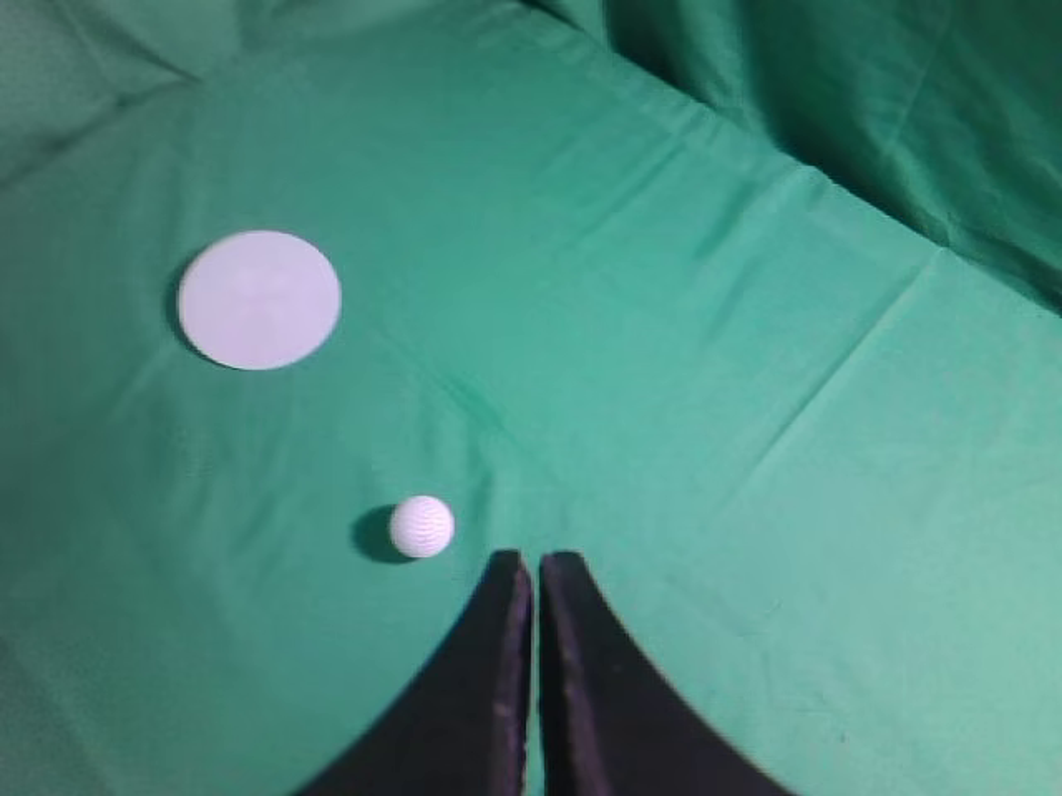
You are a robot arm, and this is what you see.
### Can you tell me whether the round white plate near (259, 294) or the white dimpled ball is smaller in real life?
white dimpled ball

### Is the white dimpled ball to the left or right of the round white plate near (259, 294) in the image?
right

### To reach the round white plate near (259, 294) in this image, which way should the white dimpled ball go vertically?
up

